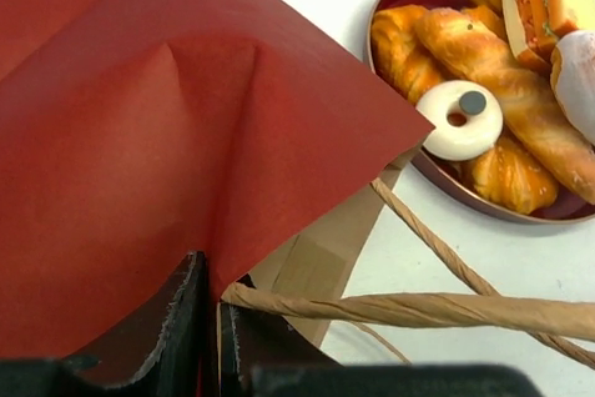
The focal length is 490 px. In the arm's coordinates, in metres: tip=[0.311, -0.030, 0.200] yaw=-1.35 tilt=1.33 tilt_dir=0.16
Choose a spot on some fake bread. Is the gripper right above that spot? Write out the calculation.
Fake bread: pixel (502, 93)
Where the gripper would land: (219, 259)
Error right in the picture ≈ 0.263 m
Error up in the picture ≈ 0.203 m
Picture right, in the arm's axes = (cos(yaw), sin(yaw)) = (cos(-1.35), sin(-1.35)) = (0.219, -0.976)
Picture up, in the arm's axes = (-sin(yaw), cos(yaw)) = (0.976, 0.219)
Move = error right × picture right + error up × picture up = 0.263 × (0.219, -0.976) + 0.203 × (0.976, 0.219) = (0.256, -0.212) m
New position = tip + move = (0.311, -0.030) + (0.256, -0.212) = (0.567, -0.242) m
Distance to move = √(0.256² + (-0.212)²) = 0.332 m
Lined up (within 0.02 m)? 0.332 ≥ 0.02, so no
